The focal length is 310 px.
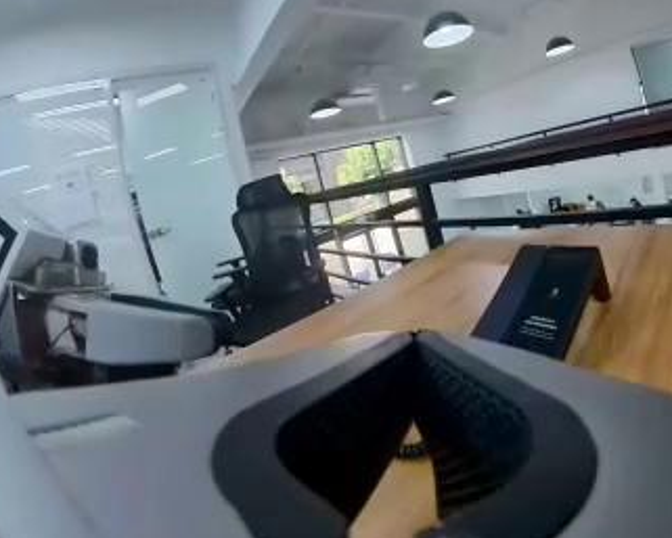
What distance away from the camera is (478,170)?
36.73 inches

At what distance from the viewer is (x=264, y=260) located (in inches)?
81.65

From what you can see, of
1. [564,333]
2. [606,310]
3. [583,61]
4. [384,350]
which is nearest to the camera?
[384,350]

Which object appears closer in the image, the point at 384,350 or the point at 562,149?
the point at 384,350

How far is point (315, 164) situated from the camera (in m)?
5.826

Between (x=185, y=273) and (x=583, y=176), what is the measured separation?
5748mm

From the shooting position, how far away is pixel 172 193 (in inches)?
113.91

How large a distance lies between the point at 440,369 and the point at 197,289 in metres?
3.319

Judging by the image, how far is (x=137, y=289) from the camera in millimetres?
2858

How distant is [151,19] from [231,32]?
0.797 m

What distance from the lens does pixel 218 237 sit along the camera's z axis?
3.127 metres

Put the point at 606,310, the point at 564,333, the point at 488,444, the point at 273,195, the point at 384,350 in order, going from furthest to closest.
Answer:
the point at 273,195 → the point at 606,310 → the point at 564,333 → the point at 384,350 → the point at 488,444

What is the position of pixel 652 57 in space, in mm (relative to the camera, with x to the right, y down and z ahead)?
(5226, -3274, 2764)

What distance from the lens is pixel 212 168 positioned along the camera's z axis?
299.4cm

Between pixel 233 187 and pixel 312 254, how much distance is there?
5.135 ft

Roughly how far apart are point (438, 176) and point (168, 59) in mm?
2929

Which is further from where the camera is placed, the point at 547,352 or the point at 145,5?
the point at 145,5

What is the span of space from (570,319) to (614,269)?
0.247 meters

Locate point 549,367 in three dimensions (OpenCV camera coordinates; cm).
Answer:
(5.5, 3.0, 7.5)

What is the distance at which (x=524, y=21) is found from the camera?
3.730m

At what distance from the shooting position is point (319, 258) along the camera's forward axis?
6.571ft

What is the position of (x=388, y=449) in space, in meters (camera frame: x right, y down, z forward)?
(0.015, 0.060, 0.104)

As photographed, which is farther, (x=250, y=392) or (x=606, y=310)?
(x=606, y=310)
